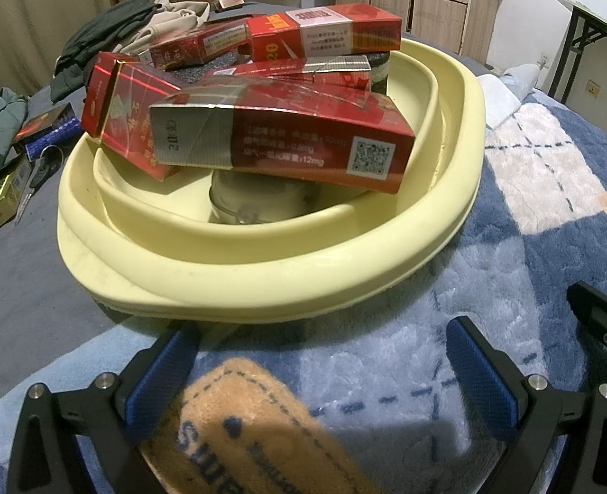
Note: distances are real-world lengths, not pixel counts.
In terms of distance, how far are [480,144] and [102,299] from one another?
0.161 m

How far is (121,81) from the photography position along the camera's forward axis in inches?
4.86

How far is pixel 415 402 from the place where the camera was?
8.4cm

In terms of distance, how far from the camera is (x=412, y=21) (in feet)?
4.014

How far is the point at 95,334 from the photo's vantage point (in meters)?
0.106

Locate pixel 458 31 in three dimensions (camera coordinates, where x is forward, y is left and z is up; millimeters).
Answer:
(1067, -813, 1145)

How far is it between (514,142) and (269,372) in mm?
197

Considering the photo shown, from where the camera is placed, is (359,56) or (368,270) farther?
(359,56)

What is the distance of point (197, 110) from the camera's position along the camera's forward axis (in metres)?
0.075

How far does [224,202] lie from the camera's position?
0.104m

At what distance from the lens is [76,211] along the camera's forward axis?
100 millimetres

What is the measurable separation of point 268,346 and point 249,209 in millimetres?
50

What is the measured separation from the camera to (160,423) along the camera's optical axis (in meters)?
0.083

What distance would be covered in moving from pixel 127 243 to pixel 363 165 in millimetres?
83

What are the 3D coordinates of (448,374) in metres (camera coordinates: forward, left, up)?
(0.088, -0.051, -0.047)

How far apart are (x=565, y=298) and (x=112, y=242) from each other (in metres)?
0.190

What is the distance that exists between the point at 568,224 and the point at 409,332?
0.380 ft

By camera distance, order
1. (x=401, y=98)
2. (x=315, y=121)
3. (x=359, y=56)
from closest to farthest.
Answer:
(x=315, y=121) → (x=359, y=56) → (x=401, y=98)

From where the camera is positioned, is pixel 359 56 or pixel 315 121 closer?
pixel 315 121

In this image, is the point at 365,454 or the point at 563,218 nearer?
the point at 365,454

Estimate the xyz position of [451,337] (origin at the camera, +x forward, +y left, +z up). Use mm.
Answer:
(91, -53, -33)

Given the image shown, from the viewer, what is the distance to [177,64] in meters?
0.159

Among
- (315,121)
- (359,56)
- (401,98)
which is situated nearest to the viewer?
(315,121)
